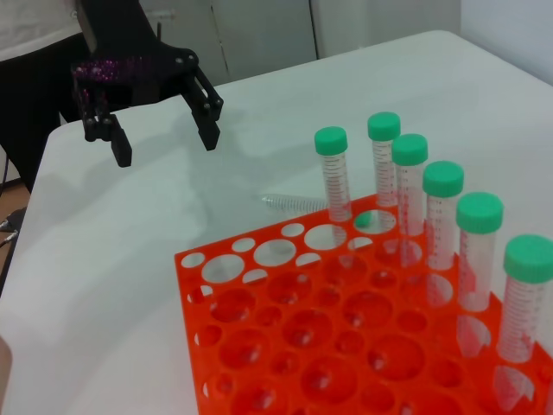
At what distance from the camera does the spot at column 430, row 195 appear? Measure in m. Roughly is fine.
0.29

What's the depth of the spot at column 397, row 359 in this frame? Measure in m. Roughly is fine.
0.29

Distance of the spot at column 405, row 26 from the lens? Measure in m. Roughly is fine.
1.09

